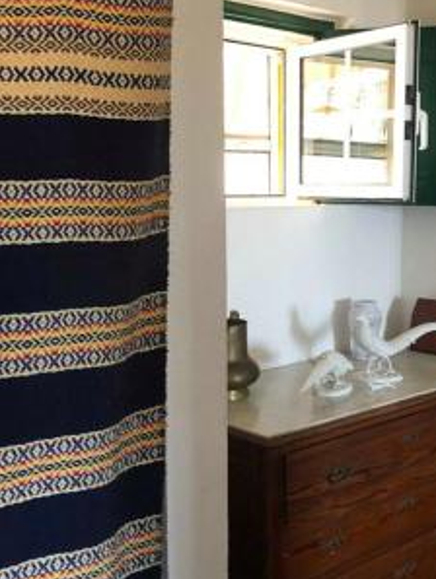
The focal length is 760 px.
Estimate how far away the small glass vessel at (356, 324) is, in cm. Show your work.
Edges: (364, 299), (364, 361)
Physical size ≈ 20.0 cm
Apparent size = 361 - 299 = 62 px
Distance = focal length × physical size / apparent size = 760 × 20.0 / 62 = 245.2 cm
